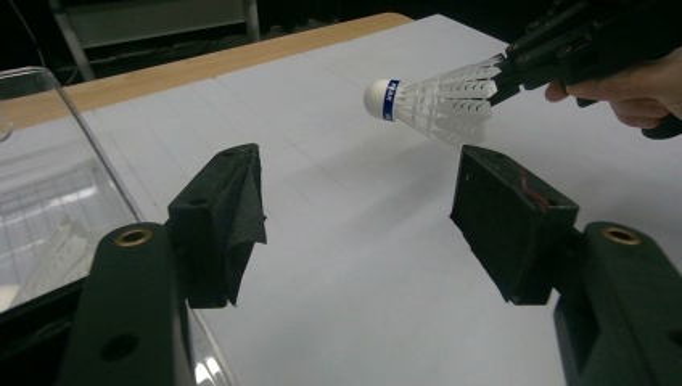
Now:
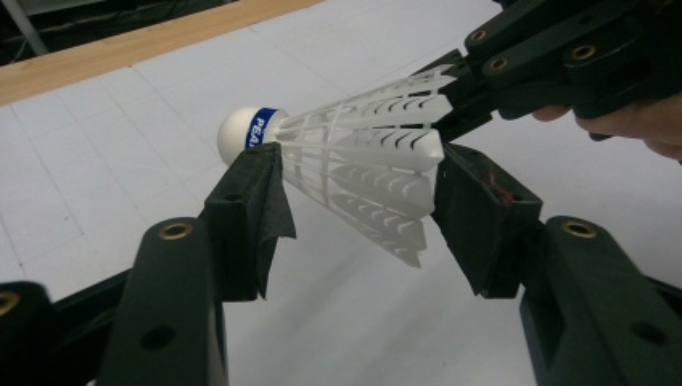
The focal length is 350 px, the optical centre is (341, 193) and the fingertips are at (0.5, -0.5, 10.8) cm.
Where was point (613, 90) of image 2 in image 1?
[581, 68]
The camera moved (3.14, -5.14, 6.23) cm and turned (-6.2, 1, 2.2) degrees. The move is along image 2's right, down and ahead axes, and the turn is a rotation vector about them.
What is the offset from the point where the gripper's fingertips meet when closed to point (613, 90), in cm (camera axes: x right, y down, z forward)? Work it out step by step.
Match in image 1: (581, 68)
Lens distortion: small
Without the rotation = (581, 68) rotated by (6.2, -1, -2.2) degrees = (577, 16)
Disparity in y = 16 - 90 = -74 px
Pixels from centre = 16 - 193 = -177 px
Depth = (focal length * move down - pixels from centre * move ahead) / disparity = (350 * (-5.14) - (-177) * 6.23) / (-74) = (-1799 - (-1102.71)) / (-74) = -696.29 / (-74) = 9.4 cm
Right of the camera = (x - centre x) * depth / focal length = (613 - 341) * 9.4 / 350 = 7.3 cm
Down from the camera = (y - centre y) * depth / focal length = (90 - 193) * 9.4 / 350 = -2.8 cm
From the fingertips = (right, down, depth) - fingertips = (7.3, -2.8, 9.4) - (0.5, -0.5, 10.8) = (6.8, -2.3, -1.4) cm
If I closed now, would that point be between the fingertips? no
